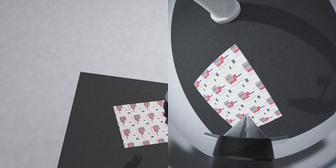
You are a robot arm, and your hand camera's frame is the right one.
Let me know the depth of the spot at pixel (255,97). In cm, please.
23.4cm
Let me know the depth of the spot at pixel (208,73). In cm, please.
20.9cm
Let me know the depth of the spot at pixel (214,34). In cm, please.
16.7cm
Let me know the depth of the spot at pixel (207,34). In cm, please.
16.6cm
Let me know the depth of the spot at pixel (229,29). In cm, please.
16.4cm
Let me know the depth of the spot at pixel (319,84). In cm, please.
21.4cm
